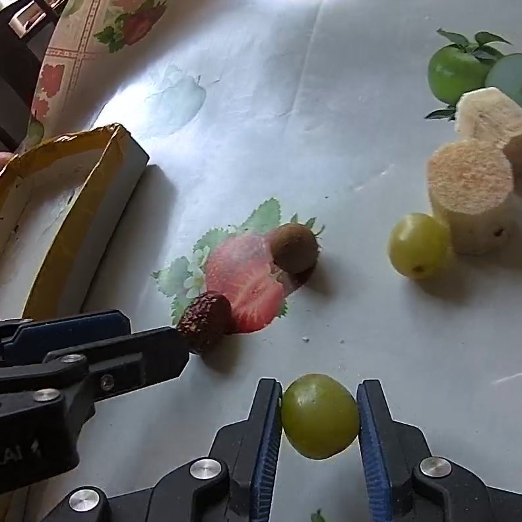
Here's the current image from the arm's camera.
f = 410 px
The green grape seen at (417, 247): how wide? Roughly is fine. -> It measures about 2 centimeters.
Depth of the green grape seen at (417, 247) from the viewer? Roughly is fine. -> 15 centimeters or so.
